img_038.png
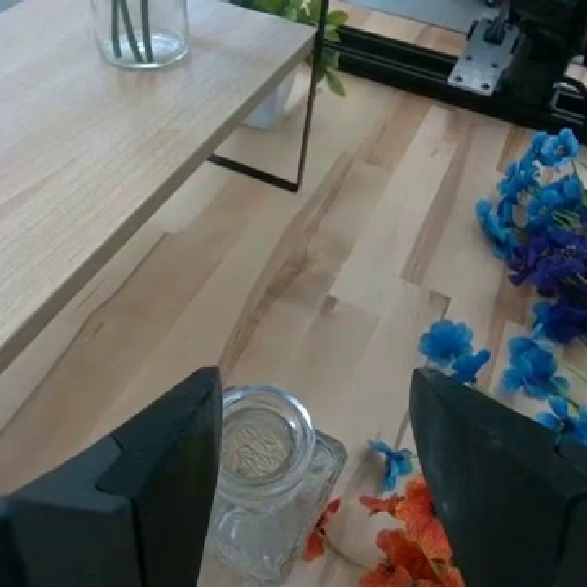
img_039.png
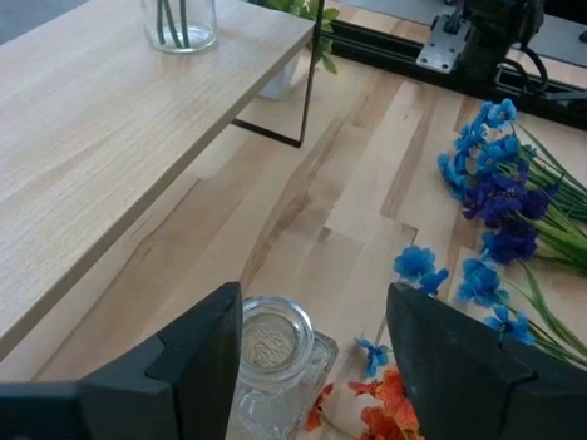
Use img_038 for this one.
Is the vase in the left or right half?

Left.

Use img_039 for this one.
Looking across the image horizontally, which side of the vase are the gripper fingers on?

Right.

